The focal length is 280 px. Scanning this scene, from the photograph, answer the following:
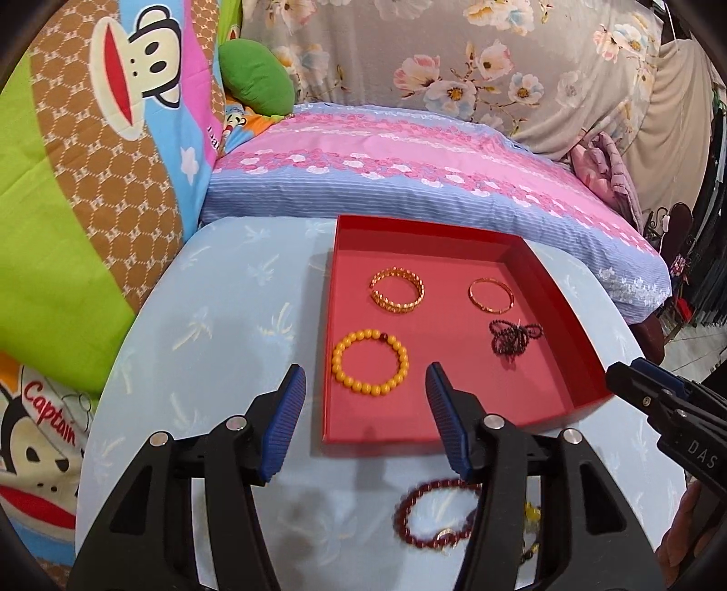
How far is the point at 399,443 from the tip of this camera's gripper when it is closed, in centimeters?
5.3

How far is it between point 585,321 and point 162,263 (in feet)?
1.815

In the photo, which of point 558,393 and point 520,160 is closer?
point 558,393

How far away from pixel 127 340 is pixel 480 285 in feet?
1.306

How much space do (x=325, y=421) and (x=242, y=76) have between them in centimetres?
85.9

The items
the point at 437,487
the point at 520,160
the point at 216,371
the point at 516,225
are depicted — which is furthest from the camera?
the point at 520,160

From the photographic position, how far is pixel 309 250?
0.332m

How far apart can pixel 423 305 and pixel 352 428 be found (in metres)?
0.146

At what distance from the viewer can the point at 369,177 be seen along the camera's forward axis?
425 millimetres

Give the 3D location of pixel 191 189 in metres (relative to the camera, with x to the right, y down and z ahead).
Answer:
(-0.251, -0.153, 0.329)

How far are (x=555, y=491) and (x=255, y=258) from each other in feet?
1.097

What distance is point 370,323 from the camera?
25.8cm

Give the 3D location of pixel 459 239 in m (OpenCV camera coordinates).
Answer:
(0.118, -0.069, 0.327)

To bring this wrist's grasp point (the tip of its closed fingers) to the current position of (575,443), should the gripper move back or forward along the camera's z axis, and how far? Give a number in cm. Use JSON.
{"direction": "back", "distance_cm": 7.5}

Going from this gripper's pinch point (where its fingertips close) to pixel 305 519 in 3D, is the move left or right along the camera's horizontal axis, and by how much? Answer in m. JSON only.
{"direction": "left", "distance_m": 0.038}

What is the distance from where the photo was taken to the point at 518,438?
0.064 m

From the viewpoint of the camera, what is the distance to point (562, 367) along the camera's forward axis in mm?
228

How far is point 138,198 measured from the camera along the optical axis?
22.3 cm

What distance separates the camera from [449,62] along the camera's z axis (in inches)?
30.05

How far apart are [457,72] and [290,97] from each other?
65.6cm

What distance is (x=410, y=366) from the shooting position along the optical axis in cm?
22.9

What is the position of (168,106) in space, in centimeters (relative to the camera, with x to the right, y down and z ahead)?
(-25.8, -25.0, 23.6)

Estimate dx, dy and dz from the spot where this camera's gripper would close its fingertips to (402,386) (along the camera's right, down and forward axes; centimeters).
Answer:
(3.2, 3.8, 8.4)

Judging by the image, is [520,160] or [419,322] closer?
[419,322]

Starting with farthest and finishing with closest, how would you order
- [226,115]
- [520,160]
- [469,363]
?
[520,160]
[226,115]
[469,363]

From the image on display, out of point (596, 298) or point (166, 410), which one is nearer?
point (166, 410)

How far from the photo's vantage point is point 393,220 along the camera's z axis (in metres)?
0.308
